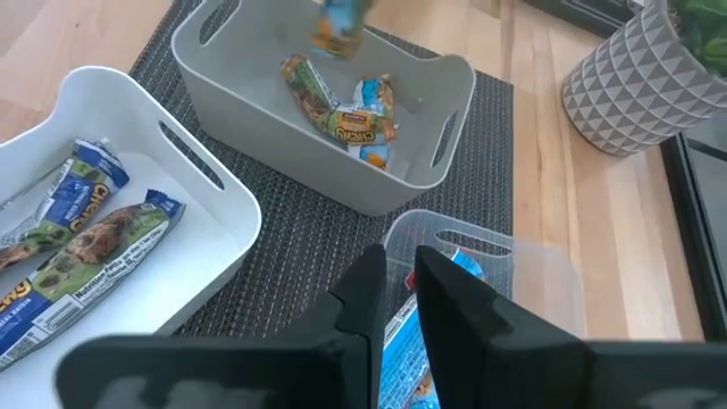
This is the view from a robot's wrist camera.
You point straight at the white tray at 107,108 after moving 6.6 inches to the left and 1.3 inches up.
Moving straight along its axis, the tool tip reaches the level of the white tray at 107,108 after 5.3 inches.
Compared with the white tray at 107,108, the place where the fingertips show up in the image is lower.
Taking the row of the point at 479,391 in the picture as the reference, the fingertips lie above it.
